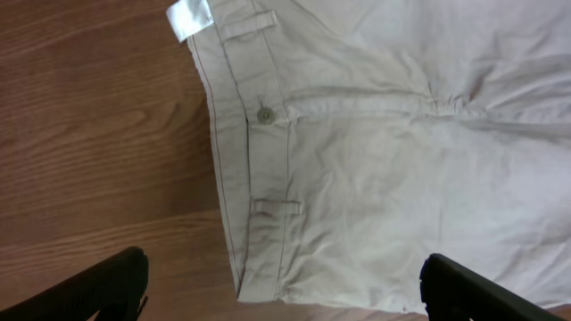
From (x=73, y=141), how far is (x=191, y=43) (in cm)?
16.9

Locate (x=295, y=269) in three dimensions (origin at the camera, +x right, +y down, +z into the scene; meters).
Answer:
(0.011, 0.128, 0.341)

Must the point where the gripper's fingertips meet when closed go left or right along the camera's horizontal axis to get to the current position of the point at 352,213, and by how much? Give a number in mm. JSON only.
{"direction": "right", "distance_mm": 76}

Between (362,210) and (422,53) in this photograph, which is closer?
(422,53)

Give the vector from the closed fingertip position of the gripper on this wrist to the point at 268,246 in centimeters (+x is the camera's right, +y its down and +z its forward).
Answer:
(-2.0, 6.5, 23.9)

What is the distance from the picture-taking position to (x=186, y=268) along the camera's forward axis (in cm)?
34.6

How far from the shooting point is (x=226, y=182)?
323 millimetres

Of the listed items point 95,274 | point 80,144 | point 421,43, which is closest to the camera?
point 95,274

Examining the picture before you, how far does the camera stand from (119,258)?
82 millimetres

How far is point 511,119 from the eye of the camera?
1.012 feet

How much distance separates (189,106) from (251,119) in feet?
0.218

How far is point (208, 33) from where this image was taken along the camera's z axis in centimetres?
29.1

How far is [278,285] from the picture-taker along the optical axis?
344 millimetres

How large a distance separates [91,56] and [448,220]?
0.428 m

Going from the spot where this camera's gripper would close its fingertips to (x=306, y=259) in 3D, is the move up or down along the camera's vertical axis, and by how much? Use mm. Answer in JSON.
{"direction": "down", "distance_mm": 82}

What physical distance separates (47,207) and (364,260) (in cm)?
37.3

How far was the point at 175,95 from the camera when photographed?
0.997 feet

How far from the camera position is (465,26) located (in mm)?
289

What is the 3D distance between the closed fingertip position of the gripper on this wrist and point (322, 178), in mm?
230

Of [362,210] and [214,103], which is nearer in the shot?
[214,103]

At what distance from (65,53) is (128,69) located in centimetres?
6.6

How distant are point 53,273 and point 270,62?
359mm

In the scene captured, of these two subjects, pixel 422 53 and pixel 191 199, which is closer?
pixel 422 53

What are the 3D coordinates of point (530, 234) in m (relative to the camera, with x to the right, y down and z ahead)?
(0.286, 0.085, 0.336)

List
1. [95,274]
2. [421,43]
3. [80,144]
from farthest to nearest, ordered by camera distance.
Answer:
[80,144], [421,43], [95,274]

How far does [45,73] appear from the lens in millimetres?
299

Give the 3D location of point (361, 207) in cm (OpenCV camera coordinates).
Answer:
(8.5, 5.2, 32.8)
